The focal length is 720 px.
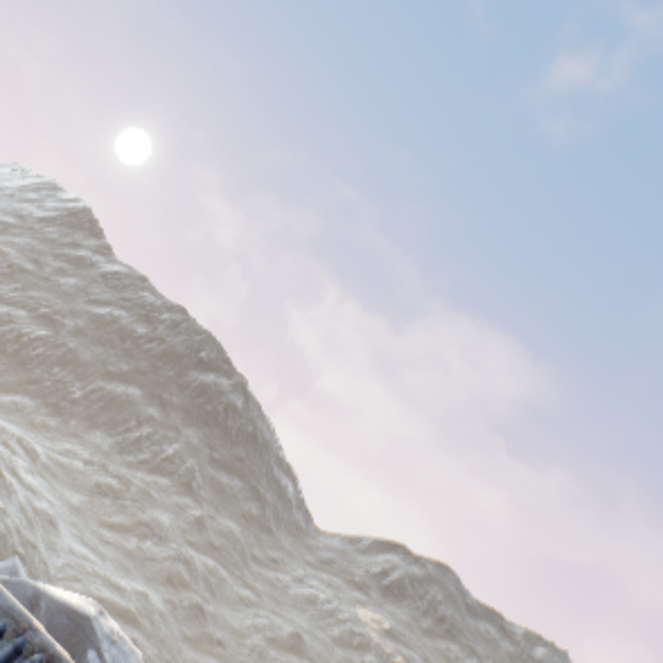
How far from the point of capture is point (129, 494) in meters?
73.7

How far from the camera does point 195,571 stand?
6856 centimetres

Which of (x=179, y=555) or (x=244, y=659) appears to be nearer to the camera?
(x=244, y=659)

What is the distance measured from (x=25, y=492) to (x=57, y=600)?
3045 cm

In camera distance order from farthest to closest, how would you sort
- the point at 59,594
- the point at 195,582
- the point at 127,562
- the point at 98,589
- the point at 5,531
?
the point at 195,582 → the point at 127,562 → the point at 98,589 → the point at 5,531 → the point at 59,594

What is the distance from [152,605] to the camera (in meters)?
53.5

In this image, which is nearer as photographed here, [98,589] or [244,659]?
[98,589]

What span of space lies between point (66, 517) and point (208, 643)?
1506cm

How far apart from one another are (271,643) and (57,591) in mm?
46830

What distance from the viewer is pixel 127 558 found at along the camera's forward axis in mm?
60664

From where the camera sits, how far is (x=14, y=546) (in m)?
39.7

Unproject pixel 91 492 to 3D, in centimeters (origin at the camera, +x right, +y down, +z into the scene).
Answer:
(-2358, 1543, 6817)

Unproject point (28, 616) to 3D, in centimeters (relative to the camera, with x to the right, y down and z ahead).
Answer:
(-234, 216, 540)

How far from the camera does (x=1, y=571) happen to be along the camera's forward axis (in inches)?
1130

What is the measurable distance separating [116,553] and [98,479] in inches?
535

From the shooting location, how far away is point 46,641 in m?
5.35

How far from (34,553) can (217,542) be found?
1611 inches

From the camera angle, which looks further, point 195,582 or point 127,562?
point 195,582

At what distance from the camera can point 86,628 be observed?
2502 centimetres

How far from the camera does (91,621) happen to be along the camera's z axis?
25181mm

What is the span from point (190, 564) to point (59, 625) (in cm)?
4499

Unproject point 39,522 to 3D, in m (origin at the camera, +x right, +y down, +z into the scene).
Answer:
(-20.80, 13.34, 49.32)

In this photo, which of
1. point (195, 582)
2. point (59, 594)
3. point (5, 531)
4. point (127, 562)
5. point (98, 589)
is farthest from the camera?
point (195, 582)
